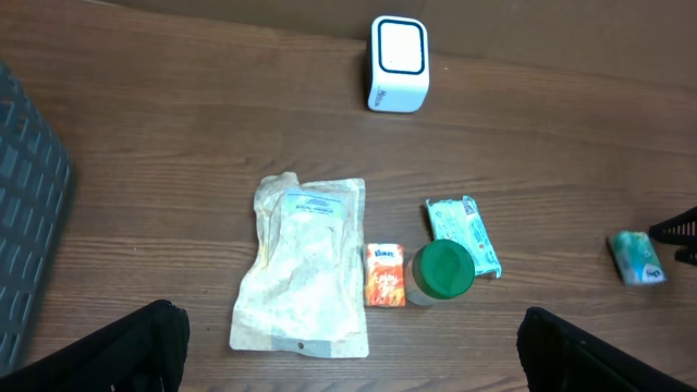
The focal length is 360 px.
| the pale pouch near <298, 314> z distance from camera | 16 inches |
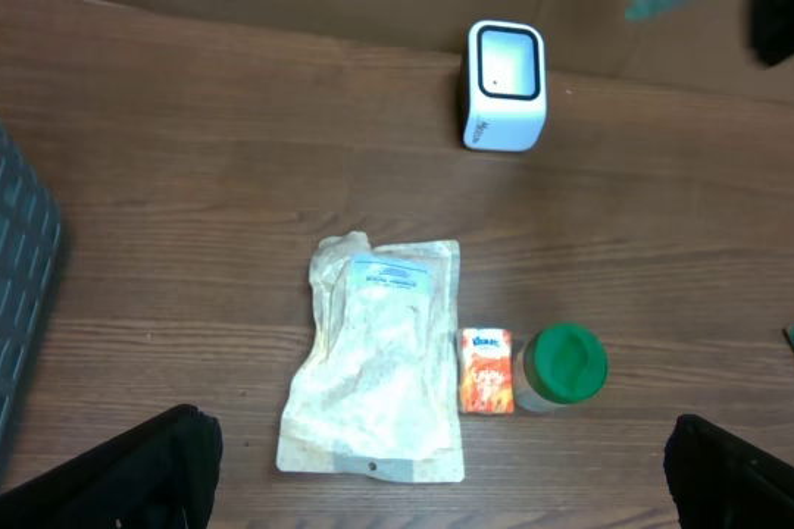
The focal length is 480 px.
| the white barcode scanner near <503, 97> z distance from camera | 20 inches |
